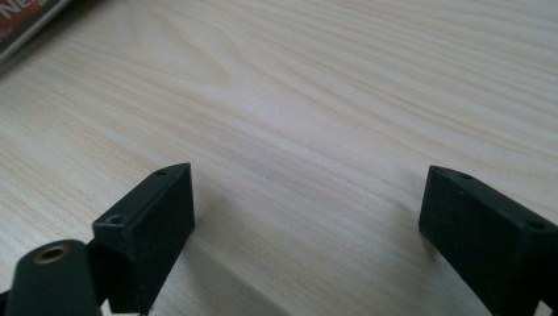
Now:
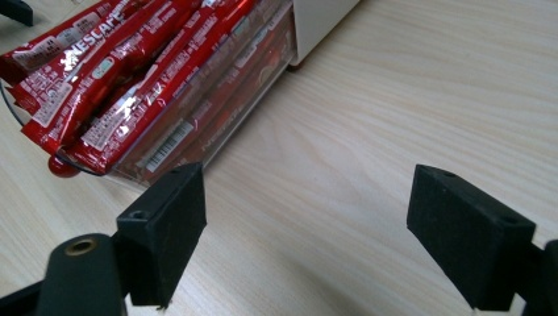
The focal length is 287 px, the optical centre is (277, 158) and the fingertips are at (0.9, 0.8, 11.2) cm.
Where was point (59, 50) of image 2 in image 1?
out of view
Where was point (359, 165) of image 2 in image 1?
[232, 45]
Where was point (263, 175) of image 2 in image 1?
[107, 60]
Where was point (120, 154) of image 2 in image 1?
out of view
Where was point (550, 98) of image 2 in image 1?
out of view
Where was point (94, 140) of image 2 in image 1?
out of view
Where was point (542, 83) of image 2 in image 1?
out of view
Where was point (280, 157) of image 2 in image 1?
[134, 41]
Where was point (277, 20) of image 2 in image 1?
out of view
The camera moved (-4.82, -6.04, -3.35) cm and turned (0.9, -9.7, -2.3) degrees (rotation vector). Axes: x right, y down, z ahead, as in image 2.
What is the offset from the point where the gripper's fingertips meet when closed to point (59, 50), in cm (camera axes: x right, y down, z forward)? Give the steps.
In image 1: out of view, so can't triangulate
Depth ≈ 17.9 cm
Right of the camera ≈ -13.8 cm
Down from the camera ≈ -6.8 cm
Offset = (right, down, depth) - fingertips = (-13.8, -6.8, 17.9) - (0.9, 0.8, 11.2) = (-14.7, -7.6, 6.7) cm
If I closed now, would that point be between the fingertips? no
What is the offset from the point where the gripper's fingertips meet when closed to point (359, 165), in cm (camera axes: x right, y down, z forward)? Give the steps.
In image 1: (232, 45)
Lens distortion: small
With the camera's turn undone = (232, 45) rotated by (-0.9, 9.7, 2.3) degrees = (285, 51)
Parallax in y = 51 - 165 = -114 px
Pixels from centre = 51 - 158 = -107 px
Depth = (focal length · move down - pixels from centre · move ahead) / parallax = (287 · (-6.04) - (-107) · (-3.35)) / (-114) = (-1733.48 - 358.45) / (-114) = -2091.93 / (-114) = 18.4 cm
Right of the camera = (x - centre x) · depth / focal length = (359 - 277) · 18.4 / 287 = 5.3 cm
Down from the camera = (y - centre y) · depth / focal length = (165 - 158) · 18.4 / 287 = 0.4 cm
Offset = (right, down, depth) - fingertips = (5.3, 0.4, 18.4) - (0.9, 0.8, 11.2) = (4.4, -0.4, 7.2) cm
If I closed now, would that point be between the fingertips? no
